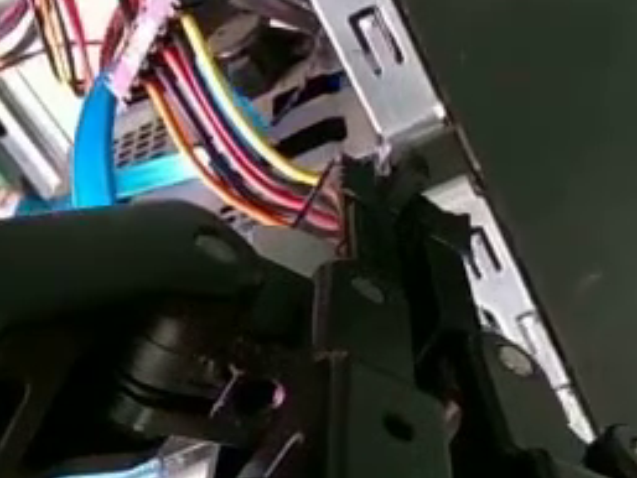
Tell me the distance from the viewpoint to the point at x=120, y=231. 10.5 centimetres
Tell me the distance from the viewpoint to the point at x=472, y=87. 16.5 centimetres
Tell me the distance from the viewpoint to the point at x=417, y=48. 16.5 centimetres
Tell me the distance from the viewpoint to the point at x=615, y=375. 20.0 centimetres
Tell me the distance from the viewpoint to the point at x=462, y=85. 16.5 centimetres
